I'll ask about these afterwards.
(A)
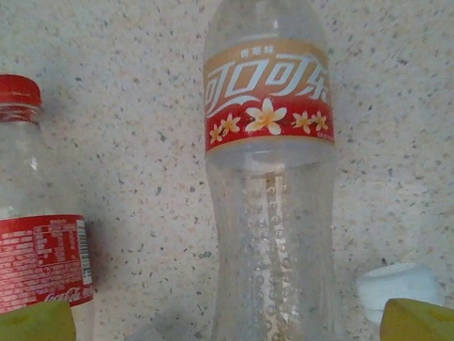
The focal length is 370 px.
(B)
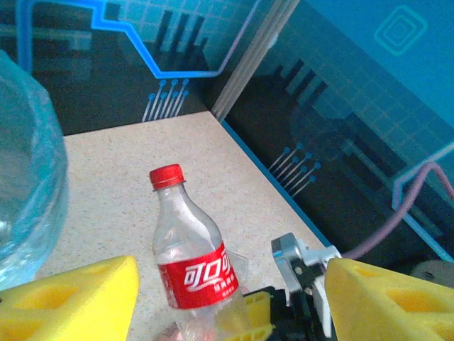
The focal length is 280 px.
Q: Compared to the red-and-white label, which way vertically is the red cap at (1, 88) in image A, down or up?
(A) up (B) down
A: A
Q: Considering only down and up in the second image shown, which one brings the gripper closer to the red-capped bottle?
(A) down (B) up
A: A
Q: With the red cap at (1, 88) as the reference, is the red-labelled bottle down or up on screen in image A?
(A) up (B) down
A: B
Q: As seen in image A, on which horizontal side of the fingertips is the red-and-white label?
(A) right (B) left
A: B
